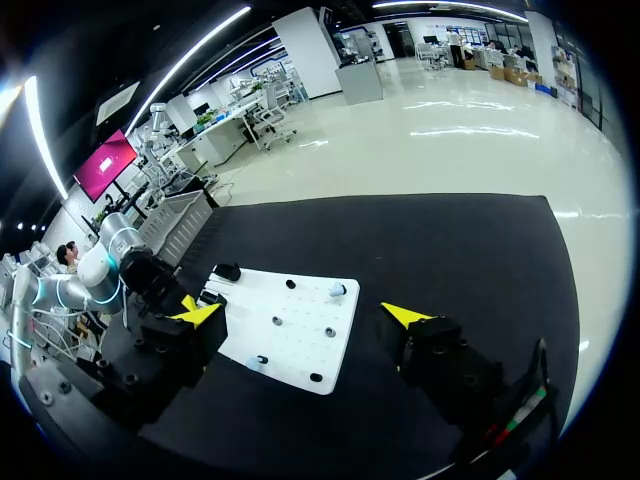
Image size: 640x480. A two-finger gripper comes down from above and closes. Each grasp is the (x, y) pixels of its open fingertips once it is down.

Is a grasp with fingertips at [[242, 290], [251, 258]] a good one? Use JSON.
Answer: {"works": false, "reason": "slips"}

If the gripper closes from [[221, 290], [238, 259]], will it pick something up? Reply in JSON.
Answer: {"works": true}

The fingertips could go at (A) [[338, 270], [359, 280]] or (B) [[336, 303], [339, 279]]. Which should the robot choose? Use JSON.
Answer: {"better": "B", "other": "misses"}

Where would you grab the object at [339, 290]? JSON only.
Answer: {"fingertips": [[333, 304], [343, 279]]}

